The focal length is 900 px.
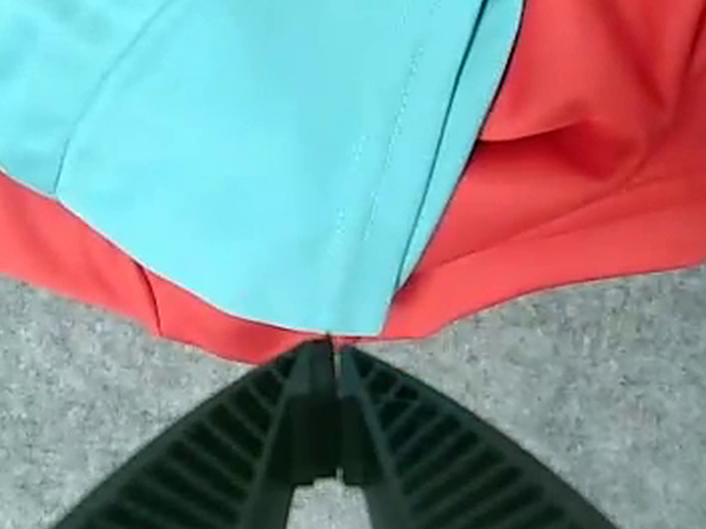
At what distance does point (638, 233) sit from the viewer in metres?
0.228

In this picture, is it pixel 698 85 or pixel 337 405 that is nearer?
pixel 337 405

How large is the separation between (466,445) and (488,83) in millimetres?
115

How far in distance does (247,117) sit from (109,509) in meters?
0.136

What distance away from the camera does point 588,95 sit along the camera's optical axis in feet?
0.648

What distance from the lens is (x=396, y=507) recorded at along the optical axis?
98 mm

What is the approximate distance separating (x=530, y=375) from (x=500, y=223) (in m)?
0.073

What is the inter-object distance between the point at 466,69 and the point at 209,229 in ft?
0.261

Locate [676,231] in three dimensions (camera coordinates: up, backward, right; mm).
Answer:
(8, -229, 83)

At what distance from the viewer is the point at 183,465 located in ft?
0.342

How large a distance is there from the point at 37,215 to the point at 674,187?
0.190 meters

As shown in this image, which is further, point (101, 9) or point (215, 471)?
point (101, 9)

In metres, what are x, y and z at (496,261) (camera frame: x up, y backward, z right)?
(0.001, -0.239, 0.038)

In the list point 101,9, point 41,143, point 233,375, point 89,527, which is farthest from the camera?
point 233,375

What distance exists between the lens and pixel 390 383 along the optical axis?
123mm

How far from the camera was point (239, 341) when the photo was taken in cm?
27.3

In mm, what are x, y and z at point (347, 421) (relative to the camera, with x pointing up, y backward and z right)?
(-21, -121, -1)

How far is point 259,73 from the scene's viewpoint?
0.701ft

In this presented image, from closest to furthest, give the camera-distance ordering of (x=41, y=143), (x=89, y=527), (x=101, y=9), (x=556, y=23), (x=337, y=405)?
(x=89, y=527) < (x=337, y=405) < (x=556, y=23) < (x=101, y=9) < (x=41, y=143)

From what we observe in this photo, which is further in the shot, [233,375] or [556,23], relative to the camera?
[233,375]

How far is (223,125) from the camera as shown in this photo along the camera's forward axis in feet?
0.724

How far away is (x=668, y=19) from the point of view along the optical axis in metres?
0.199

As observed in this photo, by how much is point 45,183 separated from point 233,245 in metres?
0.059
